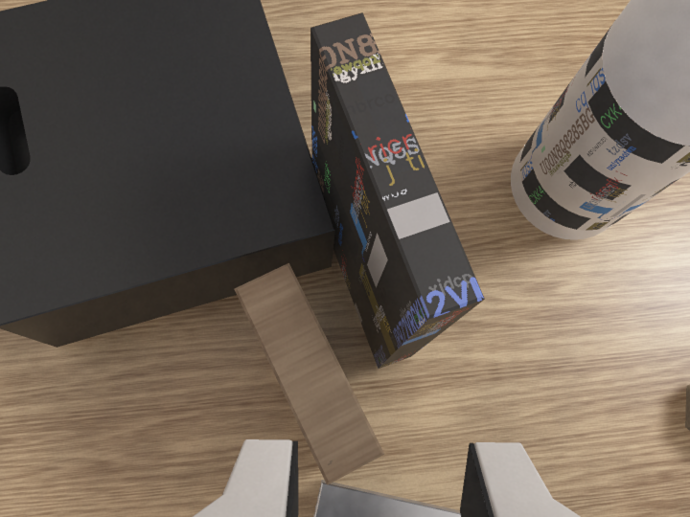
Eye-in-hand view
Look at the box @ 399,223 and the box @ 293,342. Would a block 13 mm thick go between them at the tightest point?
yes
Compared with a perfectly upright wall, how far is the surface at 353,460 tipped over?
approx. 89°
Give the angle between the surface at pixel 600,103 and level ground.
approx. 90°
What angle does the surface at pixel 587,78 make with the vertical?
approx. 0°
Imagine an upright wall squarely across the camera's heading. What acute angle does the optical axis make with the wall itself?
approx. 15°
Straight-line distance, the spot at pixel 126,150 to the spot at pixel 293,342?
approx. 115 mm
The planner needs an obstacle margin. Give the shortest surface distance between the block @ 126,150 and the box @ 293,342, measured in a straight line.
approx. 20 mm
